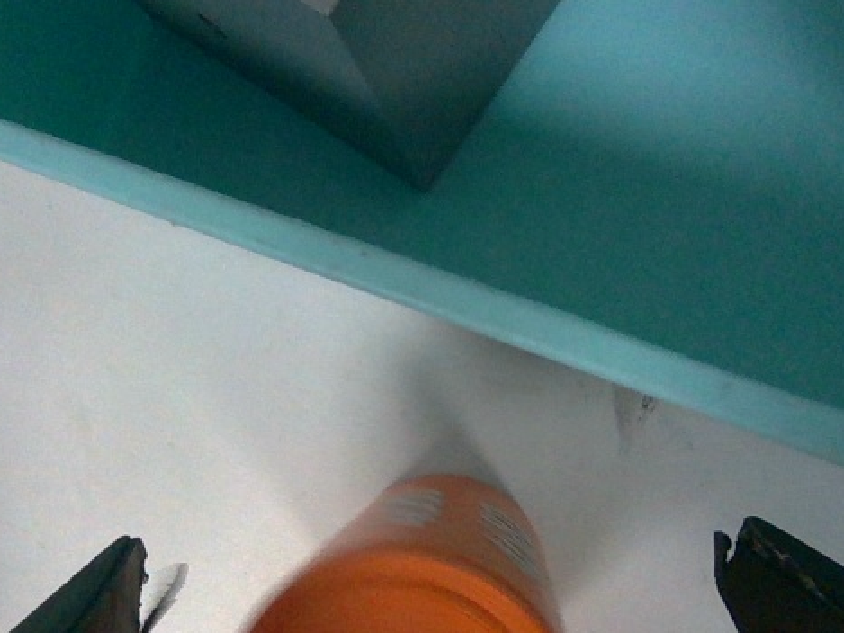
Input: Figure out the distance from the fingertips to the square-recessed gray cube. In cm, please.
Output: 7.4cm, roughly.
